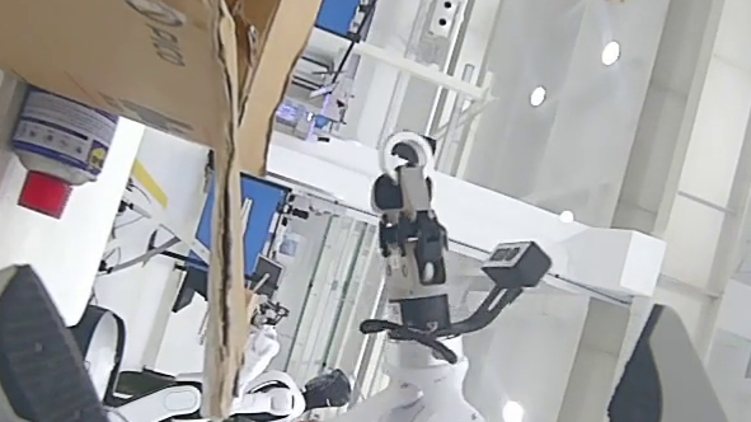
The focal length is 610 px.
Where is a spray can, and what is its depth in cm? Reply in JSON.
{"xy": [62, 141], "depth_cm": 43.5}
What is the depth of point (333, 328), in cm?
719.9
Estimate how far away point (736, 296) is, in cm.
514.0
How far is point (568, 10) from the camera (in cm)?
625.9
